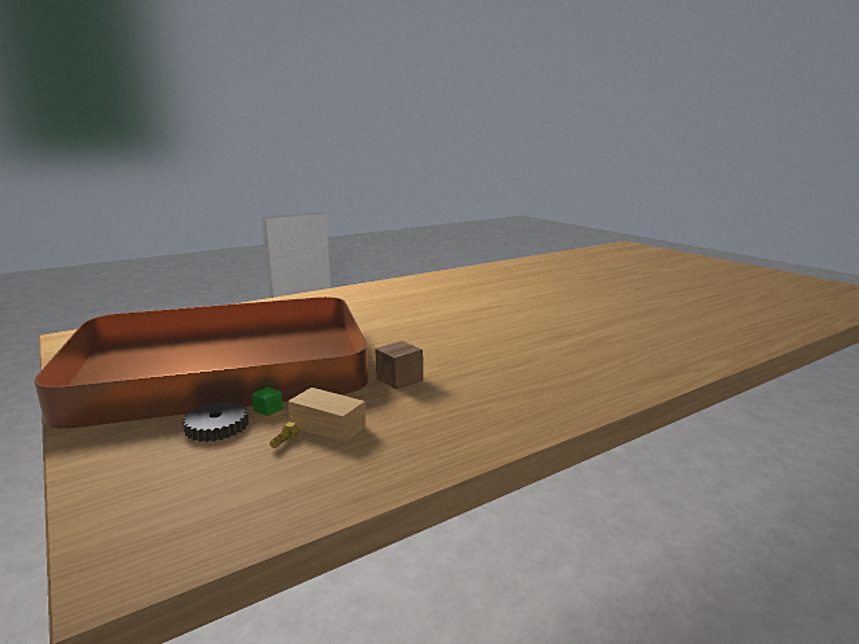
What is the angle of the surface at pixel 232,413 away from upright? approx. 89°
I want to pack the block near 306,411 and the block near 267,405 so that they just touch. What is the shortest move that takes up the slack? approx. 30 millimeters
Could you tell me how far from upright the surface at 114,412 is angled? approx. 0°
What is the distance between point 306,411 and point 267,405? approx. 54 millimeters
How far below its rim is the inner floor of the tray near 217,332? approx. 40 millimeters
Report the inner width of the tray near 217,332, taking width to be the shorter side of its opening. approx. 221 millimeters
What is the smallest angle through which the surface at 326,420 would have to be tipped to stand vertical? approx. 1°
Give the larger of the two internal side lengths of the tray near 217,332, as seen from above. approx. 309 millimeters
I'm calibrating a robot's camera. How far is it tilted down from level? approx. 19°
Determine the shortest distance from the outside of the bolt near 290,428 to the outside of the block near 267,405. approx. 41 millimeters
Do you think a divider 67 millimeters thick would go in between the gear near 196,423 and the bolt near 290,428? no
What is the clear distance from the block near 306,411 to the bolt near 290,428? approx. 9 millimeters
